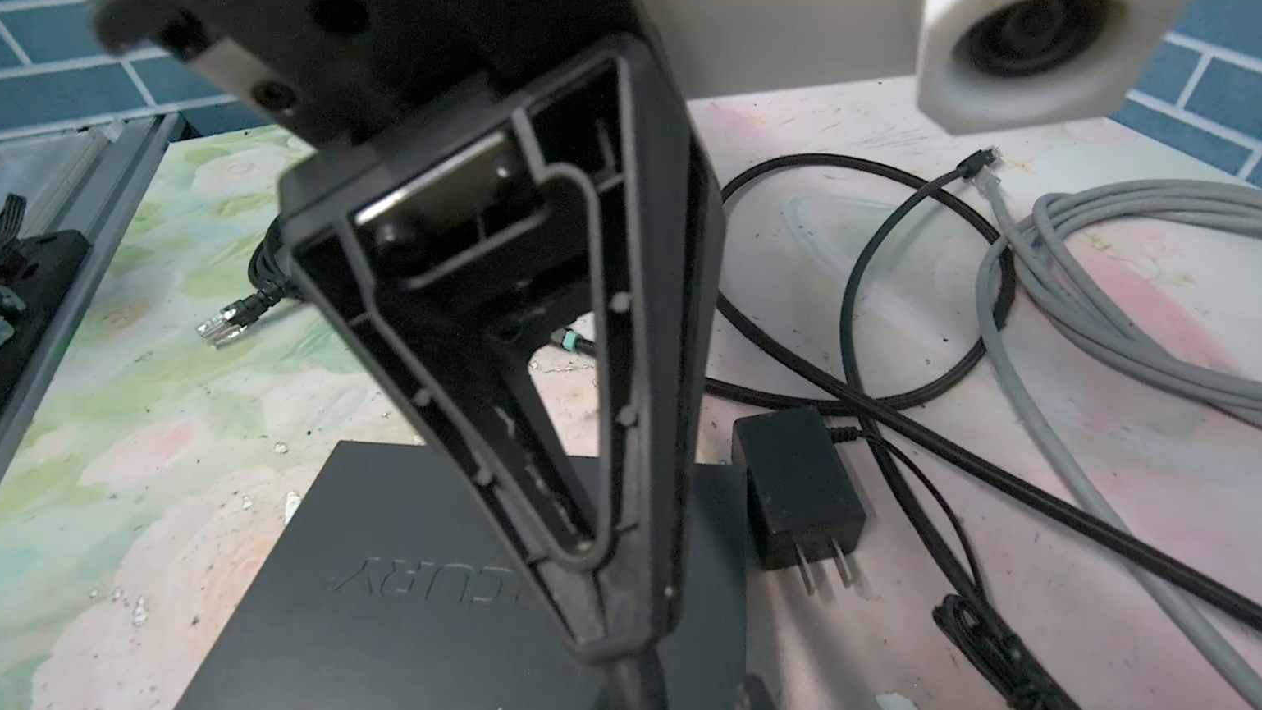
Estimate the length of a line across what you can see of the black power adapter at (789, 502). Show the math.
Actual size ~ 3.8 cm
Edges: (748, 513), (853, 486)
Size in the image = sqrt((853 - 748)**2 + (513 - 486)**2) = 108 px
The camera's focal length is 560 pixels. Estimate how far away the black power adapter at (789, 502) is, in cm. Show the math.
Depth = focal length * actual size / size in the image = 560 * 3.8 / 108 = 19.7 cm
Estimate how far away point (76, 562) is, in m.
0.214
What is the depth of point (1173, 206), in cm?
33.8
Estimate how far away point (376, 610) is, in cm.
17.5
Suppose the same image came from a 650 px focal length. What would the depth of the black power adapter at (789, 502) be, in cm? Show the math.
Depth = focal length * actual size / size in the image = 650 * 3.8 / 108 = 22.9 cm
